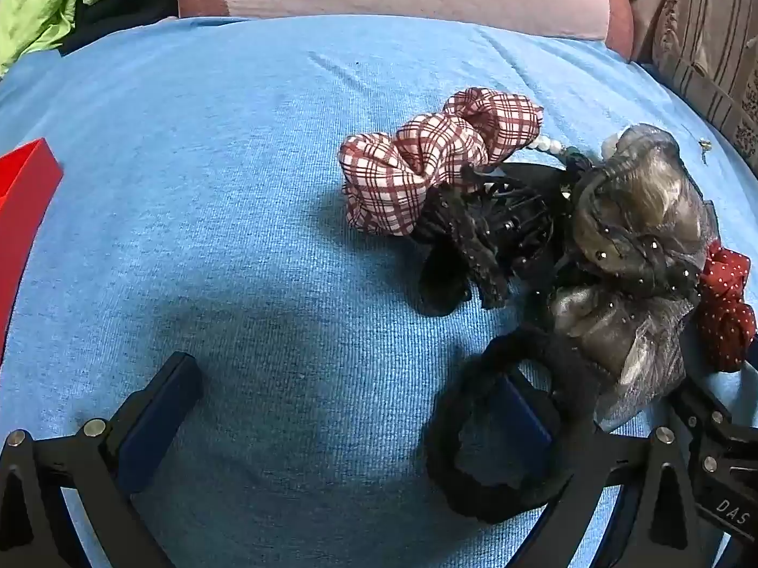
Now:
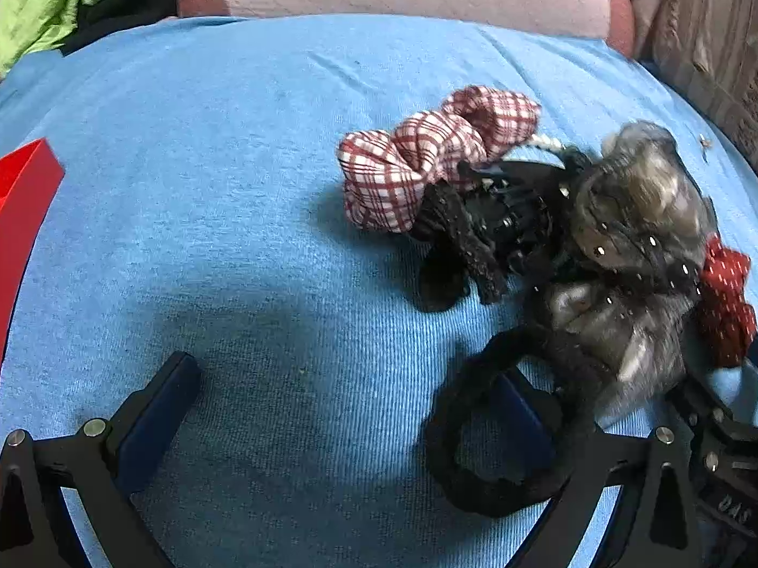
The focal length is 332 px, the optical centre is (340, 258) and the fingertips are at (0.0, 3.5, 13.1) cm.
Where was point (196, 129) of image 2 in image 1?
[195, 129]
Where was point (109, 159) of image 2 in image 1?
[108, 159]
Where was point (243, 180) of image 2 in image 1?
[242, 182]
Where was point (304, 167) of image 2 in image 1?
[304, 169]
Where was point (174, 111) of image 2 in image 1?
[173, 112]
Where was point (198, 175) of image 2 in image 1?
[197, 177]
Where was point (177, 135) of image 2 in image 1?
[176, 136]
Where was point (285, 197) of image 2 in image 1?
[285, 199]
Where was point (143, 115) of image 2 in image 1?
[142, 115]
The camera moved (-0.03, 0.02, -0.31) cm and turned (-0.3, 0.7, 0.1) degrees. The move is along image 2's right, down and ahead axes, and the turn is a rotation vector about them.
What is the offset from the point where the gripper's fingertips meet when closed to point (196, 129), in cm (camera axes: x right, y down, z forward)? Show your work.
Match in image 1: (195, 129)
Lens distortion: too large to triangulate
Depth: about 18.4 cm
Right of the camera: about -9.1 cm
Down from the camera: about -8.2 cm
Offset = (right, down, depth) - fingertips = (-9.1, -8.2, 18.4) - (0.0, 3.5, 13.1) = (-9.1, -11.7, 5.3) cm
Is that point where the fingertips would close? no
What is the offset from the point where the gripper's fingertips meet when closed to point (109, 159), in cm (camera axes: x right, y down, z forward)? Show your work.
Match in image 1: (108, 159)
Lens distortion: too large to triangulate
Depth: about 17.4 cm
Right of the camera: about -15.3 cm
Down from the camera: about -6.5 cm
Offset = (right, down, depth) - fingertips = (-15.3, -6.5, 17.4) - (0.0, 3.5, 13.1) = (-15.3, -10.0, 4.3) cm
Is that point where the fingertips would close? no
